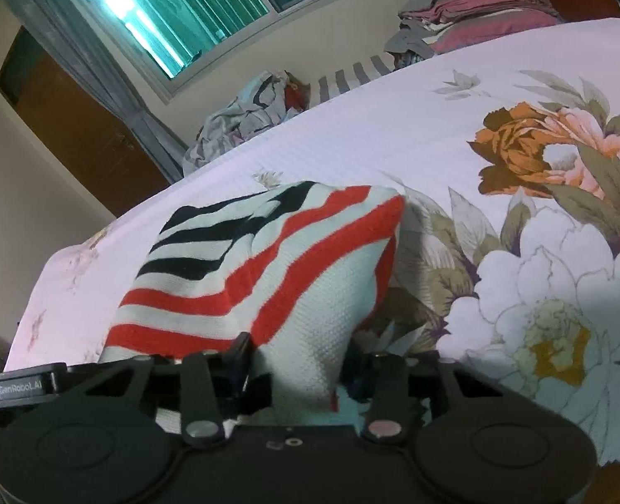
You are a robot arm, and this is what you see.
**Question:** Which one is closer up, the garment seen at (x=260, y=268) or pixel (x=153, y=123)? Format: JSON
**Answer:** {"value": "garment seen at (x=260, y=268)"}

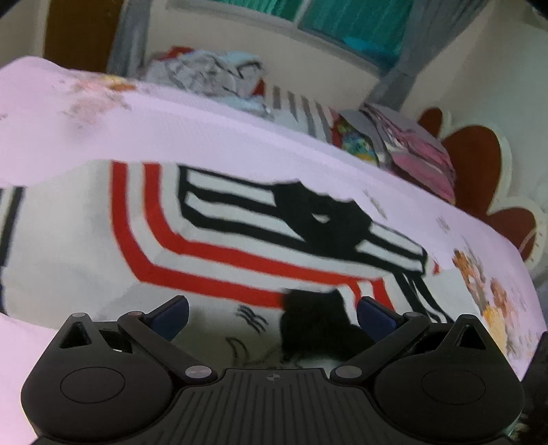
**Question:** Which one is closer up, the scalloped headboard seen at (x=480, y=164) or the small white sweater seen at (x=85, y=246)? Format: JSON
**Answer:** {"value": "small white sweater"}

